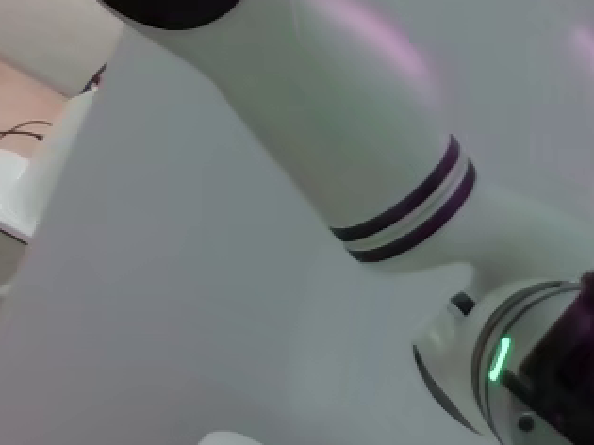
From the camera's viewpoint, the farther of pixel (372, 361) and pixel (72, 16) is pixel (72, 16).
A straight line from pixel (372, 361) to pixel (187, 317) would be 4.6 inches long.
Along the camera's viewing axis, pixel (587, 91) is 24.1 inches out.
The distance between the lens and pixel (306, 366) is 27.6 inches.
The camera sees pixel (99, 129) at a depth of 27.0 inches.
